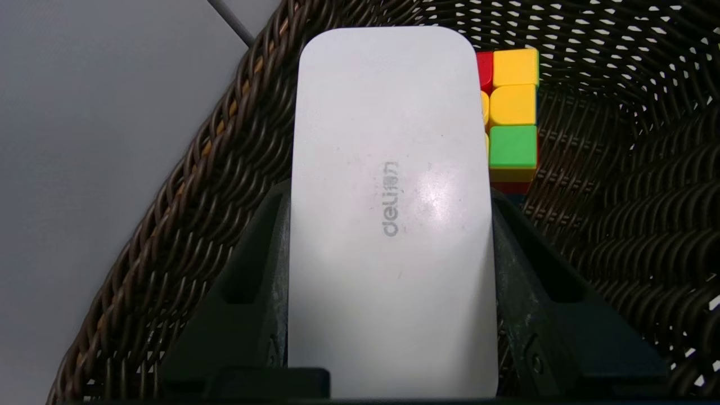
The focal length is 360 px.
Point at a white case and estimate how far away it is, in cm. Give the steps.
Position in the image: (394, 325)
Edges: (291, 213), (491, 211)
Size in the image = sqrt((491 - 291)^2 + (213 - 211)^2) = 200 px
Real size: about 6.1 cm
Distance from the camera = focal length * real size / size in the image = 360 * 6.1 / 200 = 11.0 cm
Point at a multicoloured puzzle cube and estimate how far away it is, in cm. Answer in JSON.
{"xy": [508, 68], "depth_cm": 15.7}
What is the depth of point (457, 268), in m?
0.107
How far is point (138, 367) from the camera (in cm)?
15.4
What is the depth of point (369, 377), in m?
0.103
